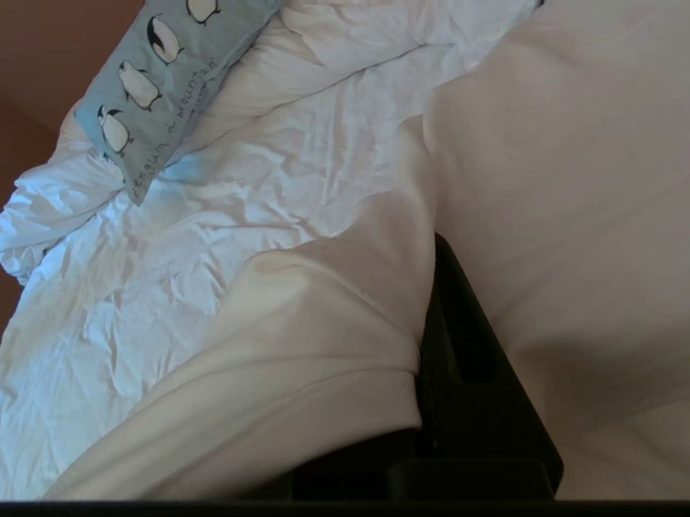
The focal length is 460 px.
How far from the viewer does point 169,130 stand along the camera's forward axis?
42.15 inches

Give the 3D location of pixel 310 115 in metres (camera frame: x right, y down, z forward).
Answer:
(-0.078, -0.320, 1.026)

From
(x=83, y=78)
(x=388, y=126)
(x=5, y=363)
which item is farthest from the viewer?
(x=83, y=78)

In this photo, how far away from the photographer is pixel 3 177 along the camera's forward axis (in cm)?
231.6

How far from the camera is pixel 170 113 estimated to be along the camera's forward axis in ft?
3.459

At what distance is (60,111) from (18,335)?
1.819 meters

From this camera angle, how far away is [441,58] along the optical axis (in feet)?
2.856

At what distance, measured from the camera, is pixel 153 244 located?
1097 mm

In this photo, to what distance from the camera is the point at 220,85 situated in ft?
3.553

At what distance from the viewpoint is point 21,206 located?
1.325m

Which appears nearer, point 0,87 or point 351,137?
point 351,137

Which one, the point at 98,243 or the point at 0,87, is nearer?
the point at 98,243

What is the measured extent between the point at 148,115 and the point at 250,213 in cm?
35.4

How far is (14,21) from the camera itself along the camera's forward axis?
7.093 ft

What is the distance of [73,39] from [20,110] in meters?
0.590

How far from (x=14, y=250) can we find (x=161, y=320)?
76.1 centimetres

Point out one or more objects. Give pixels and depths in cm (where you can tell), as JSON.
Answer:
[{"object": "white sheet", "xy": [305, 345]}, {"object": "penguin pillow", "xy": [154, 86], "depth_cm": 103.6}]

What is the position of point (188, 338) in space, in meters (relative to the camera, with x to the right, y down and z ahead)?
(-0.288, 0.147, 0.853)
